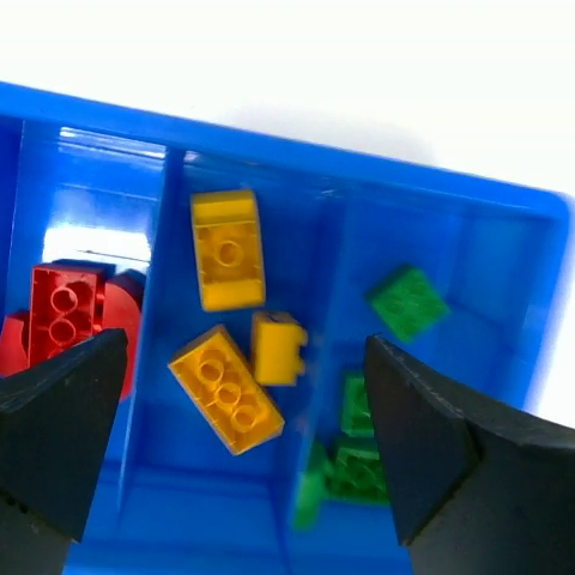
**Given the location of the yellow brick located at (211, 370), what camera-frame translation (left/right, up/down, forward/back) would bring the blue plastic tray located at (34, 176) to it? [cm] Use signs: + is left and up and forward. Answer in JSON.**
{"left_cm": -9, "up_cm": -10, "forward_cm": 0}

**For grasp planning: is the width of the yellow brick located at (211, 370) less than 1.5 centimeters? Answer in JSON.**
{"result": false}

